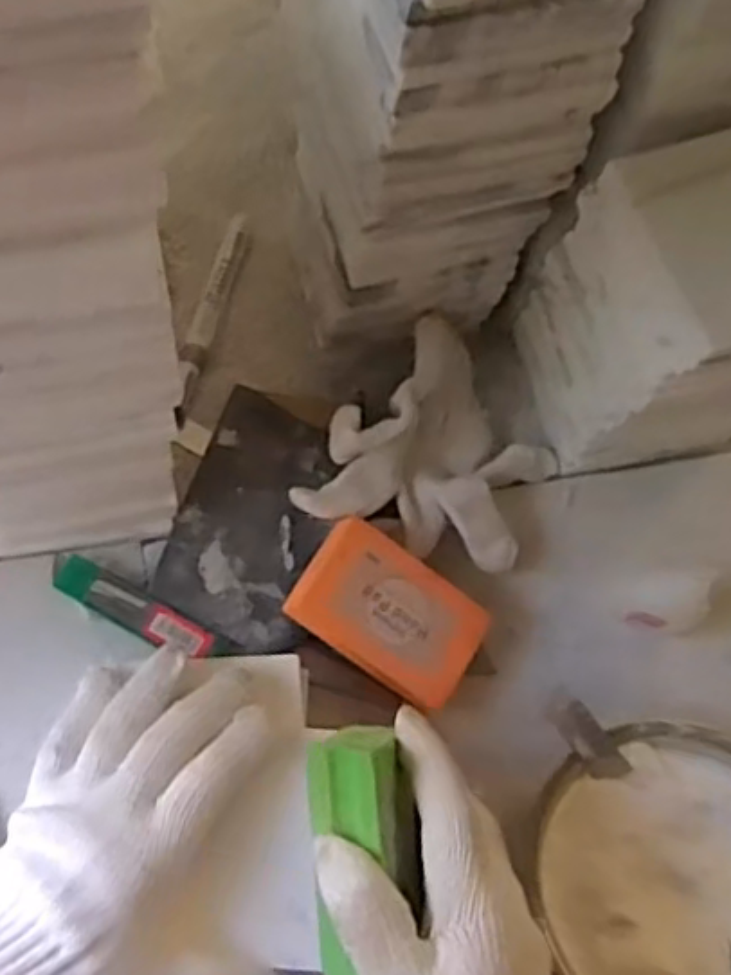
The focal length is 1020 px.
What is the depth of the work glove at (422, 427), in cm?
57.3
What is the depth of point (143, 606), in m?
0.551
